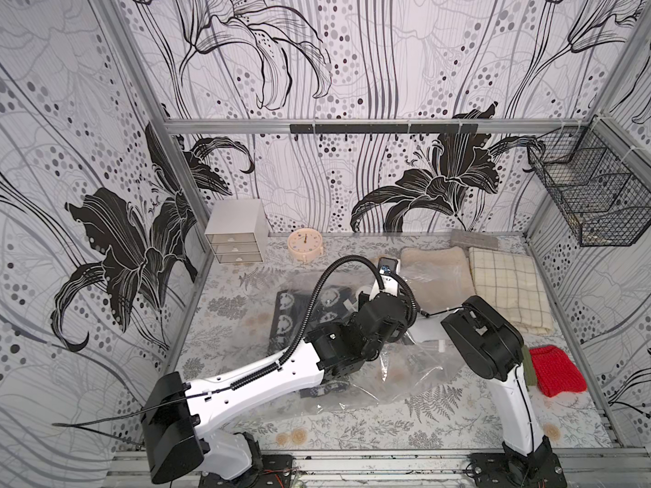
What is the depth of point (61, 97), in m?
0.623
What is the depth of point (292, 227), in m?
1.258
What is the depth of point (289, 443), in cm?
79.5
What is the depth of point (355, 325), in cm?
53.9
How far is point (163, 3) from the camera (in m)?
0.729
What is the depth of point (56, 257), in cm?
62.1
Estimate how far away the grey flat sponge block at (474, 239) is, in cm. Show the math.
Endpoints: (450, 237), (498, 241)
Real size ≈ 16.9 cm
Size in pixels = sqrt((498 - 450)^2 + (241 - 237)^2) = 48 px
Focal length ≈ 330 px
Distance = focal length * real size / size in pixels = 330 * 16.9 / 48 = 116.2 cm
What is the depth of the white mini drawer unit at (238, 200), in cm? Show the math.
Endpoints: (215, 199), (262, 200)
Real size ≈ 16.3 cm
Size in pixels = sqrt((262 - 215)^2 + (200 - 199)^2) = 47 px
Distance = focal length * real size / size in pixels = 330 * 16.3 / 47 = 114.4 cm
